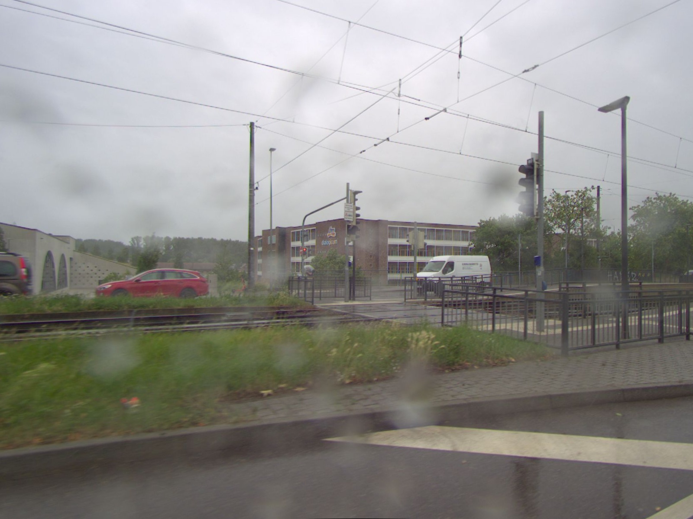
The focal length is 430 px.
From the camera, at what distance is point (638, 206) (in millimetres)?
59774

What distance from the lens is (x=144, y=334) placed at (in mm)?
6223

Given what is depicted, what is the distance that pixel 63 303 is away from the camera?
11.5 meters

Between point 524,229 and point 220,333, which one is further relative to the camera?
point 524,229

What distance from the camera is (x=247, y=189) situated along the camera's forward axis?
3139cm

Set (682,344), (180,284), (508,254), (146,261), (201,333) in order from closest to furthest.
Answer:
(201,333)
(682,344)
(180,284)
(146,261)
(508,254)

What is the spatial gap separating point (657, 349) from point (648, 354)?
0.64 metres

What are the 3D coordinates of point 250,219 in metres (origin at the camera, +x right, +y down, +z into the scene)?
(-7.02, -2.80, 31.49)

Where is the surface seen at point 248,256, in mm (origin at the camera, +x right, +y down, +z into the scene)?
(-7111, -224, 31425)

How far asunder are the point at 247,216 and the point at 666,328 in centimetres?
2755

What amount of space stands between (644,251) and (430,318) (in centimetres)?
6923

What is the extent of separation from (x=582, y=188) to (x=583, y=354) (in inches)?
1938

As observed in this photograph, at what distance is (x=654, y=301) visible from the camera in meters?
7.78

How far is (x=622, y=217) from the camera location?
26.7ft

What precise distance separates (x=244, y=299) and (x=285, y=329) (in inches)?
314

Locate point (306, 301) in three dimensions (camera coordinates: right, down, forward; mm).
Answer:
(-1305, 1335, 14016)

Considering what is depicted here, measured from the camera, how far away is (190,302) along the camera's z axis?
41.7 ft

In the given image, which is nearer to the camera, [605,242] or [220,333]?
[220,333]

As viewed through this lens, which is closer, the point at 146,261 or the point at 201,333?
the point at 201,333

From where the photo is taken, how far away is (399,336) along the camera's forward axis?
6661mm

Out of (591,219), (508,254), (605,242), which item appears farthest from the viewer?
(605,242)

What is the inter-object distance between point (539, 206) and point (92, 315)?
10.9 m

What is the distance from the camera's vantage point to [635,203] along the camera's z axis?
60798 mm
